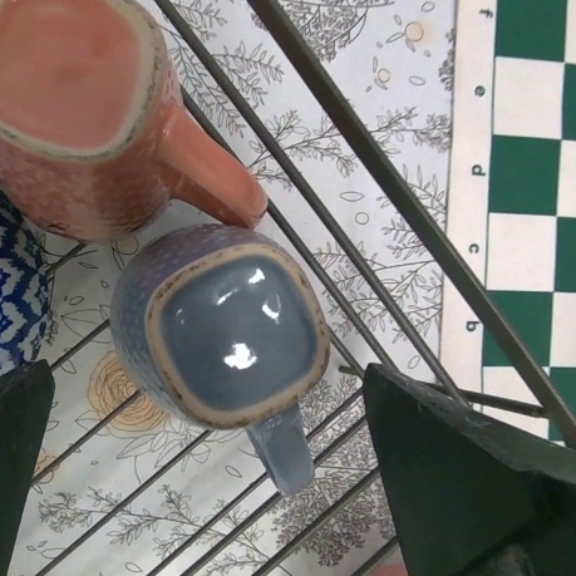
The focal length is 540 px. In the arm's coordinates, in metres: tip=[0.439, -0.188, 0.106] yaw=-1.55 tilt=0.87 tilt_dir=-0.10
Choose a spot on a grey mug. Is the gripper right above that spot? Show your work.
Grey mug: pixel (221, 339)
Going straight down, the gripper lands at: (203, 374)
Offset right in the picture ~ 0.002 m
Offset up in the picture ~ 0.011 m
Picture right, in the arm's axes = (cos(yaw), sin(yaw)) = (cos(-1.55), sin(-1.55)) = (0.021, -1.000)
Picture up, in the arm's axes = (-sin(yaw), cos(yaw)) = (1.000, 0.021)
Move = offset right * picture right + offset up * picture up = 0.002 * (0.021, -1.000) + 0.011 * (1.000, 0.021) = (0.011, -0.002) m
Goal = tip + move = (0.439, -0.188) + (0.011, -0.002) = (0.450, -0.190) m
Distance to move = sqrt(0.011**2 + (-0.002)**2) = 0.011 m
Lined up (within 0.02 m)? 0.011 < 0.02, so yes
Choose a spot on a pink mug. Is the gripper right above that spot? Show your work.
Pink mug: pixel (96, 144)
Going straight down, the gripper lands at: (203, 374)
Offset right in the picture ~ -0.027 m
Offset up in the picture ~ 0.056 m
Picture right, in the arm's axes = (cos(yaw), sin(yaw)) = (cos(-1.55), sin(-1.55)) = (0.021, -1.000)
Picture up, in the arm's axes = (-sin(yaw), cos(yaw)) = (1.000, 0.021)
Move = offset right * picture right + offset up * picture up = -0.027 * (0.021, -1.000) + 0.056 * (1.000, 0.021) = (0.055, 0.028) m
Goal = tip + move = (0.439, -0.188) + (0.055, 0.028) = (0.494, -0.160) m
Distance to move = sqrt(0.055**2 + 0.028**2) = 0.062 m
Lined up (within 0.02 m)? 0.062 >= 0.02, so no
